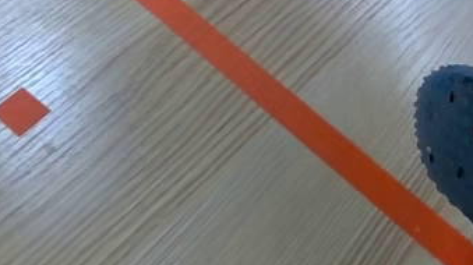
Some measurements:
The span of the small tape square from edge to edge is 1.9 cm.
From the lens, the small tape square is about 26.2 cm away.
